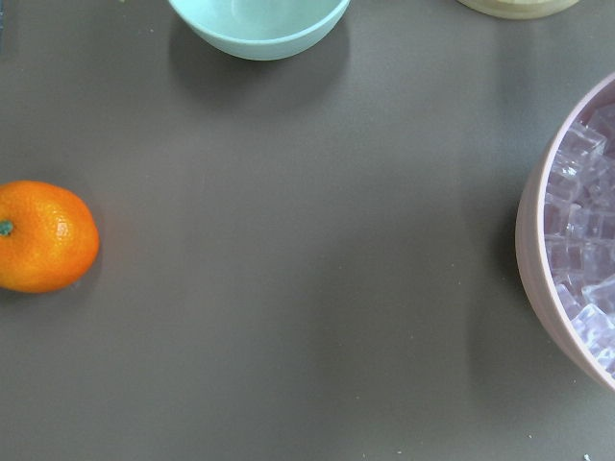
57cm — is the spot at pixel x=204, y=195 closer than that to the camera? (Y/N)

Y

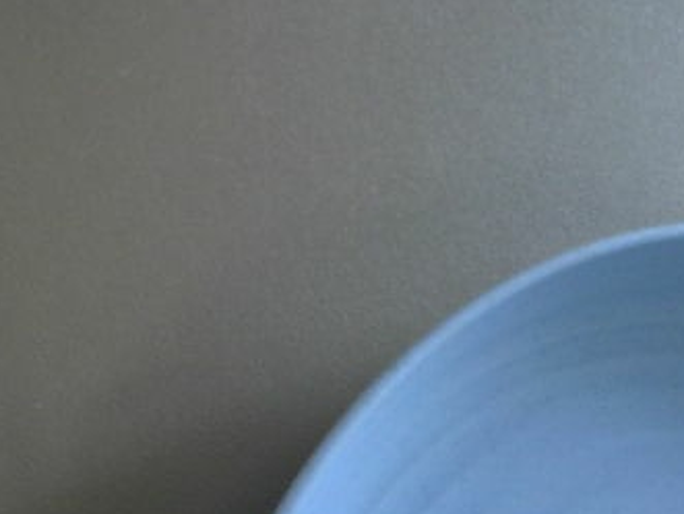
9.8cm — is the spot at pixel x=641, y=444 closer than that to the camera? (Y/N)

N

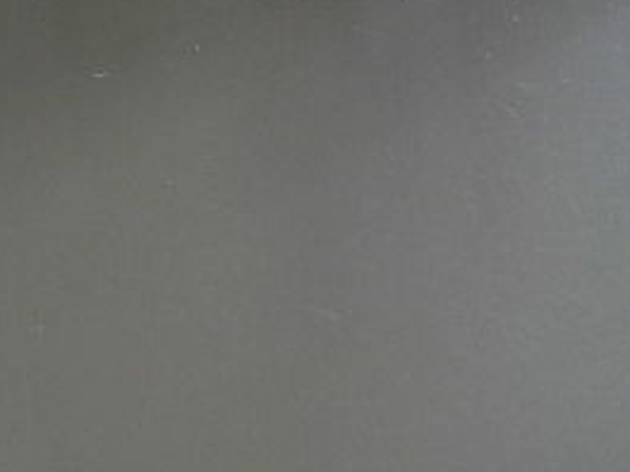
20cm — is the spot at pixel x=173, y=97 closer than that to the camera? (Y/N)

N

